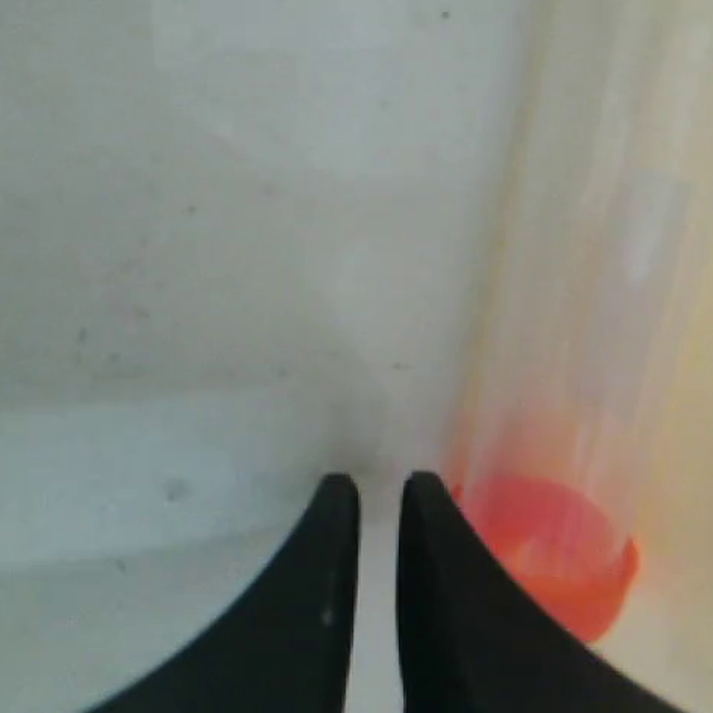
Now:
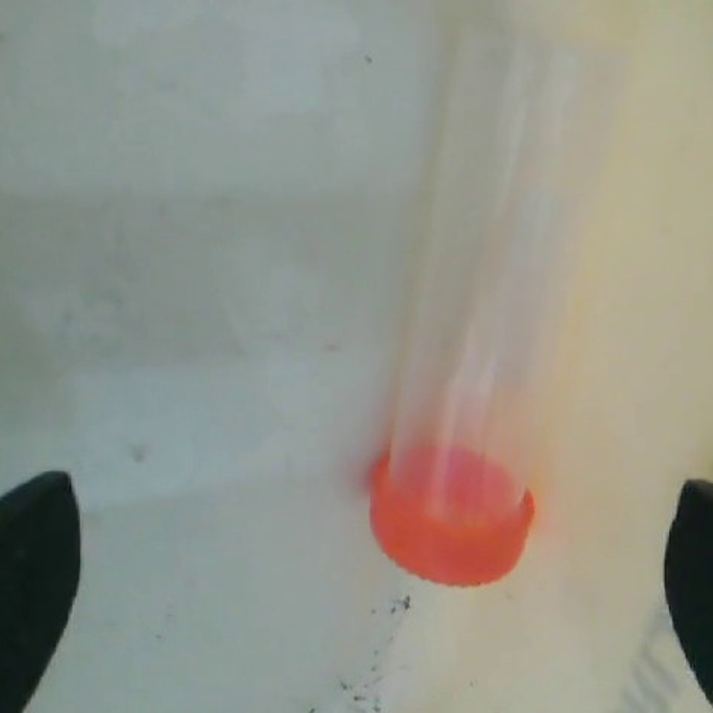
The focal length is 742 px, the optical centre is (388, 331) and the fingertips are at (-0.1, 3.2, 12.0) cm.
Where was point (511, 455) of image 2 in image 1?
[608, 494]
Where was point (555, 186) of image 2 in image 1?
[675, 171]
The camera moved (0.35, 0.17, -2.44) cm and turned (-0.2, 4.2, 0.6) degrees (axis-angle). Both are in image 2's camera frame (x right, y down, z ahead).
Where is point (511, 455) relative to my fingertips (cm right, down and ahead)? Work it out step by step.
Match in image 1: (608, 494)
Lens distortion: small
Without the rotation = (608, 494) rotated by (0.2, -4.2, -0.6) degrees = (551, 486)
Shift in x = 551 − 511 = 40 px
Pixels from centre = 551 − 388 = 163 px
Depth = (focal length × move right − pixels from centre × move ahead) ÷ shift = (742 × 0.35 − 163 × (-2.44)) ÷ 40 = (259.7 − (-397.72)) ÷ 40 = 657.42 ÷ 40 = 16.4 cm
Right of the camera = (x − centre x) × depth ÷ focal length = (511 − 388) × 16.4 ÷ 742 = 2.7 cm
Down from the camera = (y − centre y) × depth ÷ focal length = (455 − 331) × 16.4 ÷ 742 = 2.7 cm
Offset = (right, down, depth) − fingertips = (2.7, 2.7, 16.4) − (-0.1, 3.2, 12.0) = (2.8, -0.5, 4.4) cm
Between the fingers? no
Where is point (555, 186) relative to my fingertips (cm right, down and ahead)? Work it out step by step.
Match in image 1: (675, 171)
Lens distortion: small
Without the rotation = (675, 171) rotated by (0.2, -4.2, -0.6) degrees = (613, 170)
Shift in x = 613 − 555 = 58 px
Pixels from centre = 613 − 388 = 225 px
Depth = (focal length × move right − pixels from centre × move ahead) ÷ shift = (742 × 0.35 − 225 × (-2.44)) ÷ 58 = (259.7 − (-549)) ÷ 58 = 808.7 ÷ 58 = 13.9 cm
Right of the camera = (x − centre x) × depth ÷ focal length = (555 − 388) × 13.9 ÷ 742 = 3.1 cm
Down from the camera = (y − centre y) × depth ÷ focal length = (186 − 331) × 13.9 ÷ 742 = -2.7 cm
Offset = (right, down, depth) − fingertips = (3.1, -2.7, 13.9) − (-0.1, 3.2, 12.0) = (3.2, -5.9, 1.9) cm
Between the fingers? no
